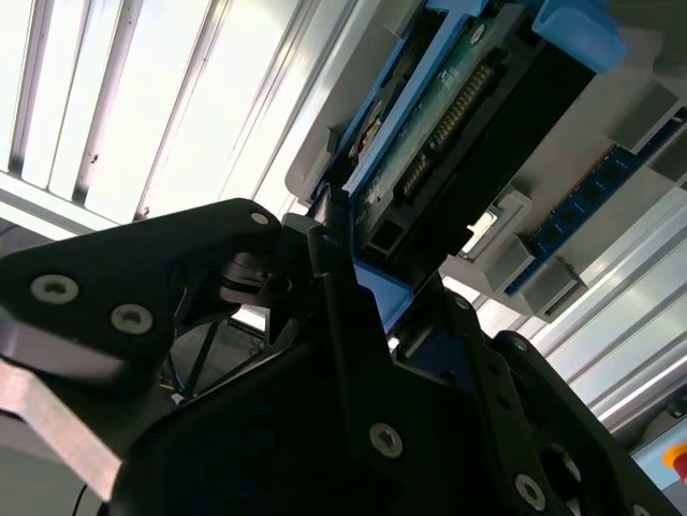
At what distance from the camera does pixel 477,352 appear?
1. 0.233 m
2. 0.150 m
3. 0.097 m

3

How far off is pixel 574,347 from pixel 111,281?
1. 0.198 m
2. 0.358 m

2

pixel 385,147 vs the disk at 451,118, which is further away
1. the disk at 451,118
2. pixel 385,147

2

I need to know if pixel 629,195 is closer than 0.52 m to the camera.
1. Yes
2. No

1

Let me know the depth of pixel 405,174.
1. 0.025 m
2. 0.012 m
3. 0.055 m
4. 0.119 m

4

how far apart pixel 405,174 and the disk at 451,118
Answer in m.

0.019 m

Seen from the camera, which is farther off, pixel 574,347 or pixel 111,281?
1. pixel 111,281
2. pixel 574,347

2

